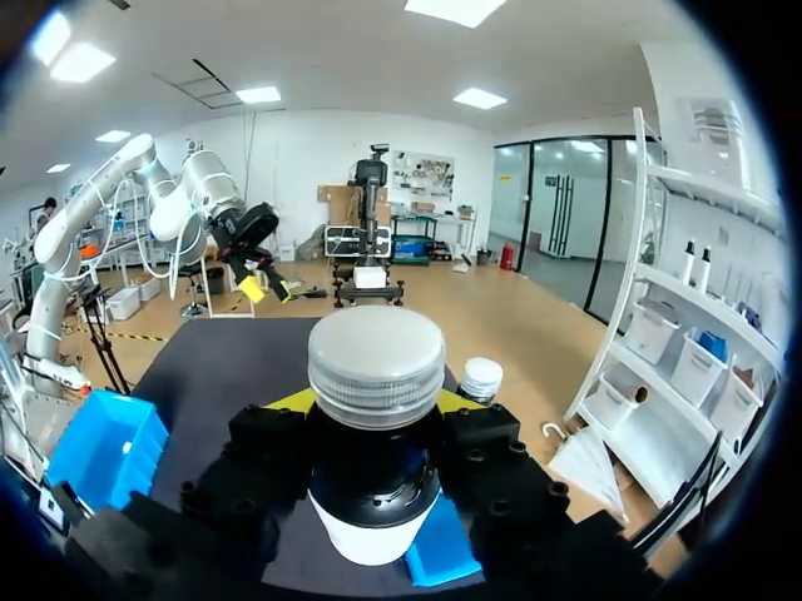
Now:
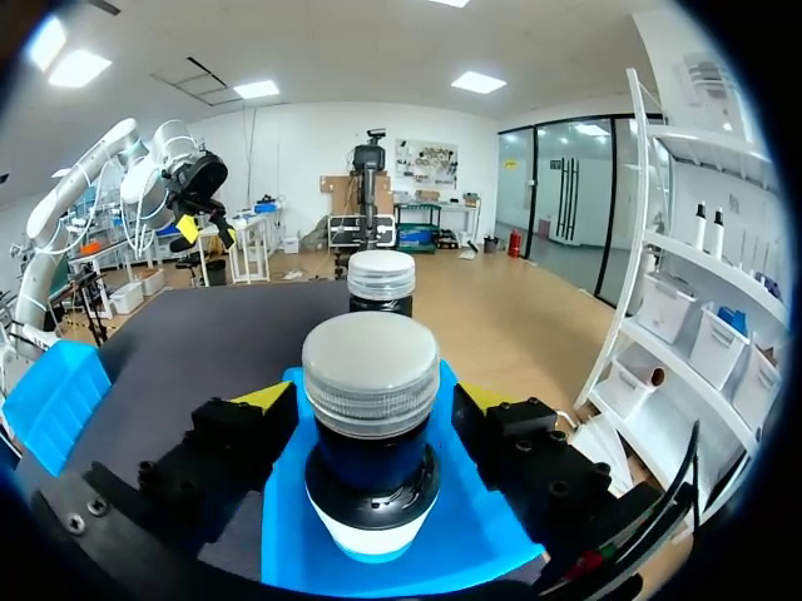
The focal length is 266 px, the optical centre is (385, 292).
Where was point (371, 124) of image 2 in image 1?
[371, 136]
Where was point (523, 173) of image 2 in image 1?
[517, 187]
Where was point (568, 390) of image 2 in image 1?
[557, 403]
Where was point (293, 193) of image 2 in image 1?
[291, 201]
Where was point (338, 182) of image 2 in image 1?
[336, 191]
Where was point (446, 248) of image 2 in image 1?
[440, 260]
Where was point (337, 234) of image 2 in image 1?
[335, 245]
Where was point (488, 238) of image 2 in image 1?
[481, 251]
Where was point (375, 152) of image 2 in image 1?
[377, 167]
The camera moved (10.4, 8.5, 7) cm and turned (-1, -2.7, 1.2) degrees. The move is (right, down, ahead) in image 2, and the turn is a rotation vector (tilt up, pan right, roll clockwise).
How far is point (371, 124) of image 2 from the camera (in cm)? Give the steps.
Same point in image 1: (371, 136)
Lens distortion: too large to triangulate
Estimated depth ≈ 375.4 cm
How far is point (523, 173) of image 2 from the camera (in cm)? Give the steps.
Same point in image 1: (517, 187)
Lens distortion: too large to triangulate
Estimated depth ≈ 377.2 cm
